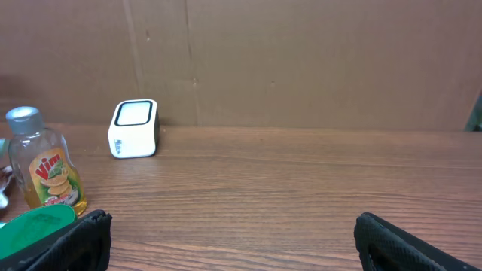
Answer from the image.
Query: how far left-right is the yellow bottle @ (49, 181) relative to the hand
In mm, please. Digits only. Positive means left.
Result: 244
Query: If we only count the gripper's forward direction, how far is the yellow bottle @ (49, 181) from the fingertips (mm)? Digits only.
Result: 183
